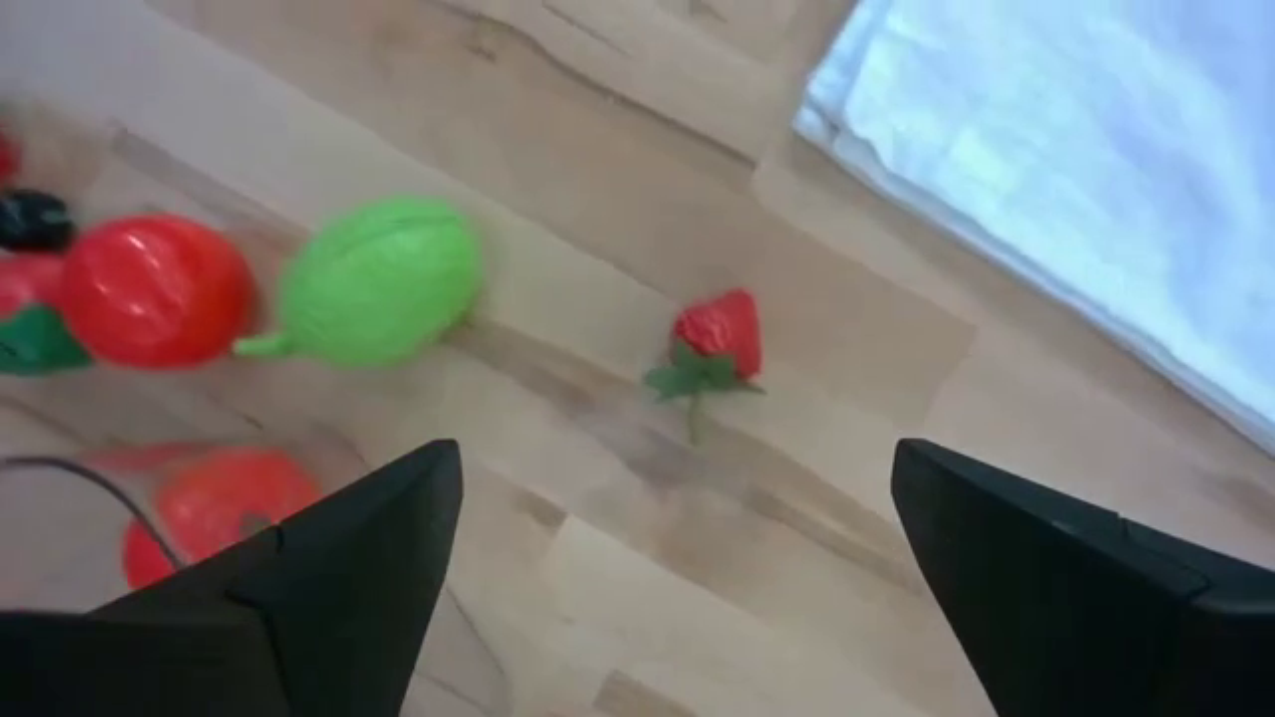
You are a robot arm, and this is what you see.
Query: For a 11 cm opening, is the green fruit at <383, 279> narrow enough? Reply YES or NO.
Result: YES
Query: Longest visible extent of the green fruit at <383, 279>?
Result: 7.7 cm
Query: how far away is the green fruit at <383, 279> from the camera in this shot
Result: 19.8 cm
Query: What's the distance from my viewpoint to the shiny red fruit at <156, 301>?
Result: 20.9 cm
